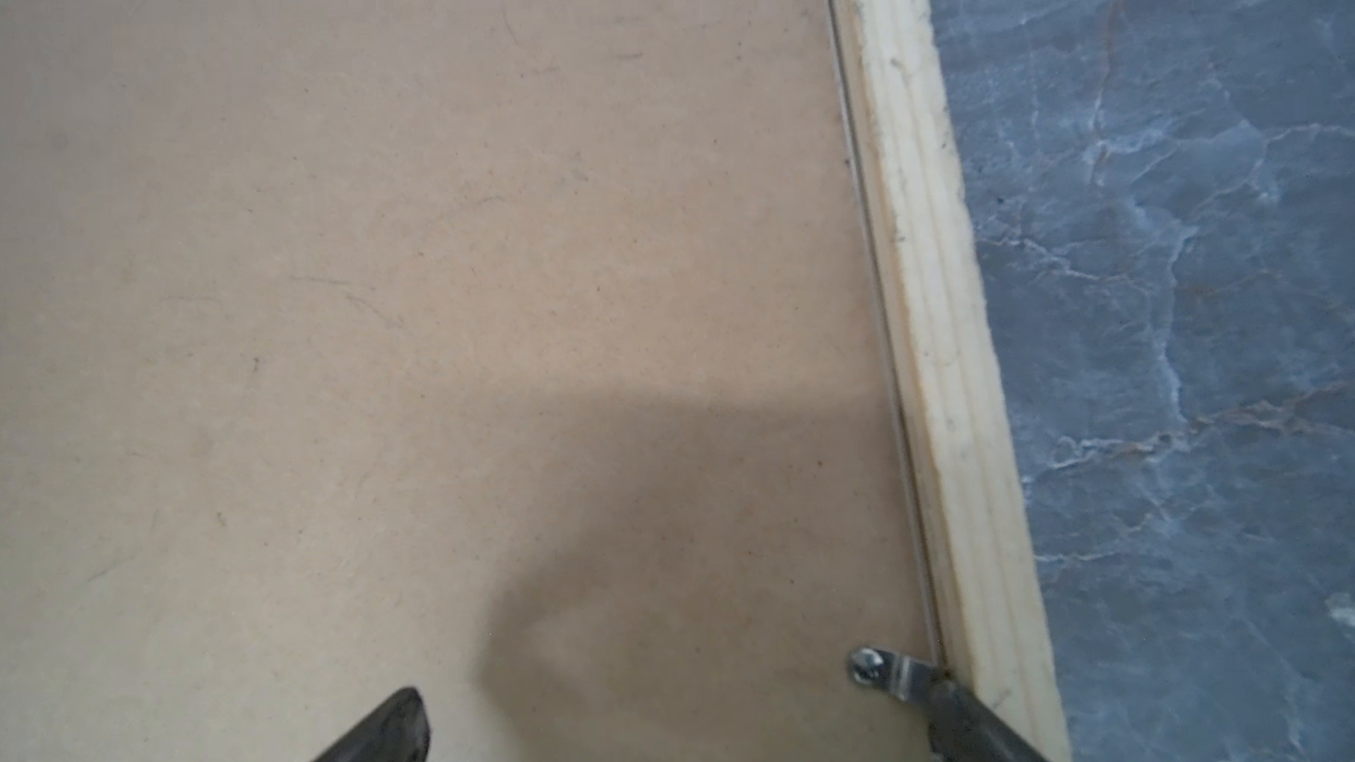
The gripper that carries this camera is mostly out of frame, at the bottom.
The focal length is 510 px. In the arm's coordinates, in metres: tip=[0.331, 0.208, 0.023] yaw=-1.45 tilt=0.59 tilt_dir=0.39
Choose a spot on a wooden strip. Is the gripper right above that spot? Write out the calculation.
Wooden strip: pixel (913, 191)
Spot straight below the gripper: (683, 691)
Offset right in the image ≈ 0.049 m
Offset up in the image ≈ 0.096 m
Image right, in the arm's axes = (cos(yaw), sin(yaw)) = (cos(-1.45), sin(-1.45)) = (0.121, -0.993)
Image up, in the arm's axes = (-sin(yaw), cos(yaw)) = (0.993, 0.121)
Move = offset right × image right + offset up × image up = 0.049 × (0.121, -0.993) + 0.096 × (0.993, 0.121) = (0.101, -0.037) m
New position = tip + move = (0.331, 0.208) + (0.101, -0.037) = (0.432, 0.171) m
Length of the move = √(0.101² + (-0.037)²) = 0.108 m
Lined up (within 0.02 m)? 0.108 ≥ 0.02, so no
